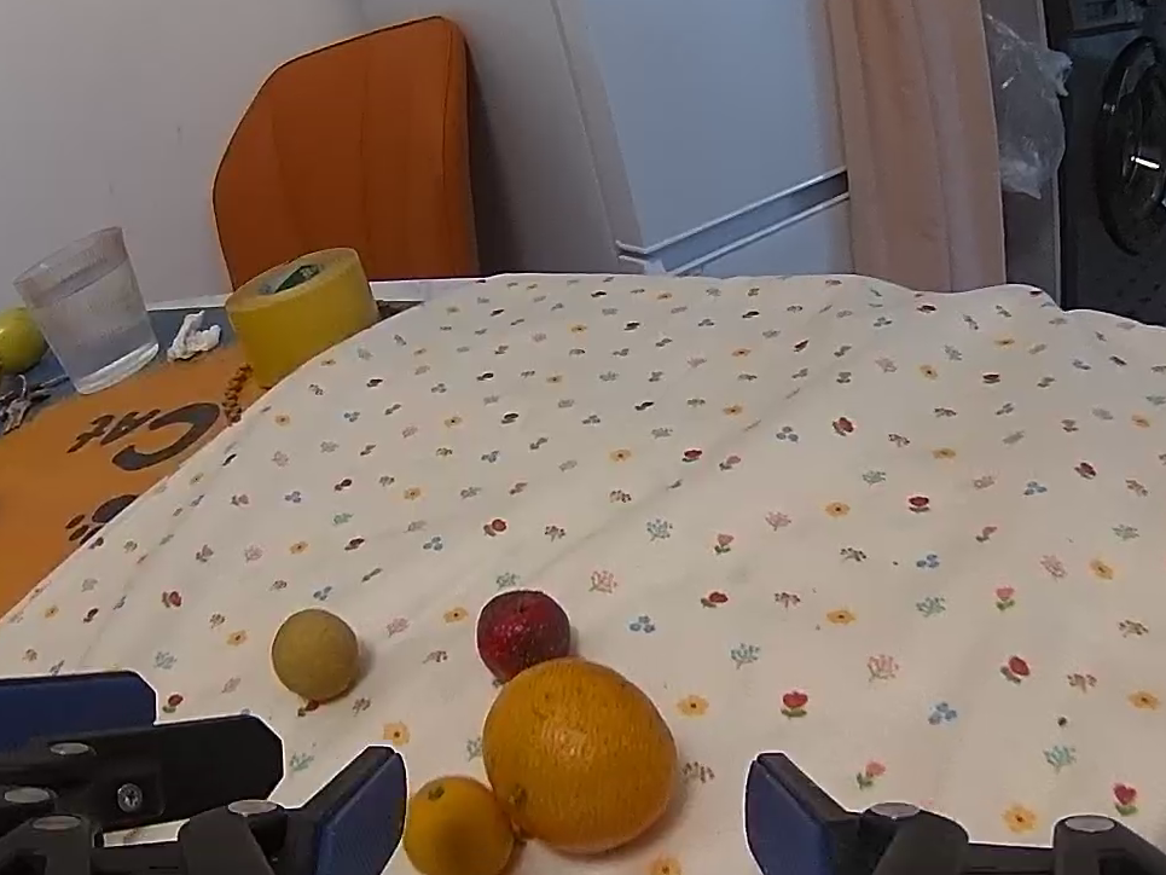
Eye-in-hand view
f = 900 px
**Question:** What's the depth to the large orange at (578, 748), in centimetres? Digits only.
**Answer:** 18.0

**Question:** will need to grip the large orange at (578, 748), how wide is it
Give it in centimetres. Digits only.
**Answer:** 3.9

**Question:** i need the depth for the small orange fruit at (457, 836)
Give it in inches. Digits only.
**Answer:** 7.4

